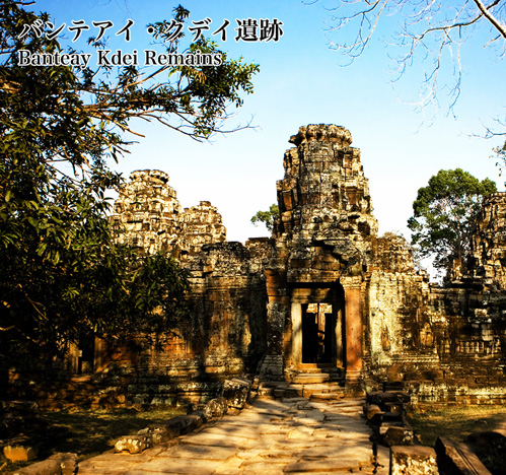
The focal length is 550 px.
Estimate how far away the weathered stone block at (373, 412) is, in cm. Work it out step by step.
Edges: (365, 416), (380, 408)
Actual span ~ 24.7 cm
Span in pixels = sqrt((380 - 365)**2 + (416 - 408)**2) = 17 px
Distance from the camera = focal length * actual span / span in pixels = 550 * 24.7 / 17 = 799.1 cm
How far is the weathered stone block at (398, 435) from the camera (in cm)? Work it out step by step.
Edges: (382, 437), (413, 435)
Actual span ~ 34.0 cm
Span in pixels = sqrt((413 - 382)**2 + (437 - 435)**2) = 31 px
Distance from the camera = focal length * actual span / span in pixels = 550 * 34.0 / 31 = 603.2 cm
